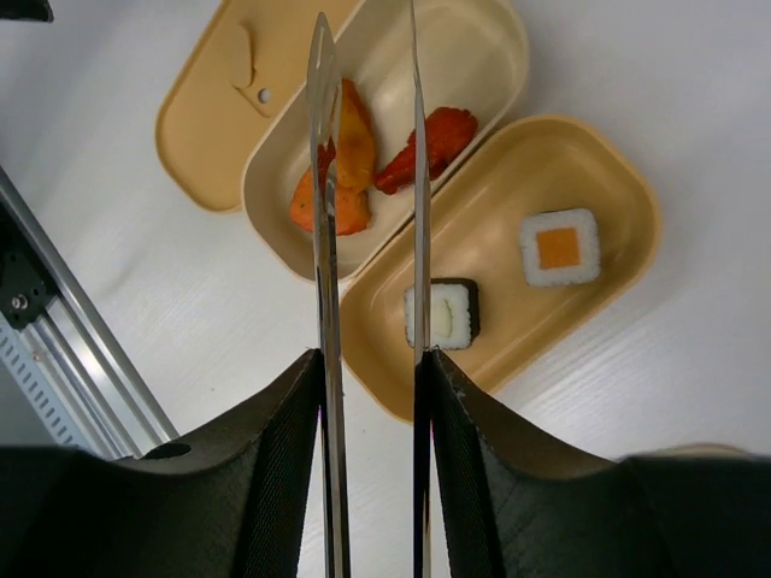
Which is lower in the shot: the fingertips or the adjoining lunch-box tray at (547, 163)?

The fingertips

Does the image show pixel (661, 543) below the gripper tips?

Yep

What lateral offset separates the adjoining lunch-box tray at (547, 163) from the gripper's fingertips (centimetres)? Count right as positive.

+9.7

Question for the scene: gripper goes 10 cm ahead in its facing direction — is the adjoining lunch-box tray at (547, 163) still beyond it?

Yep

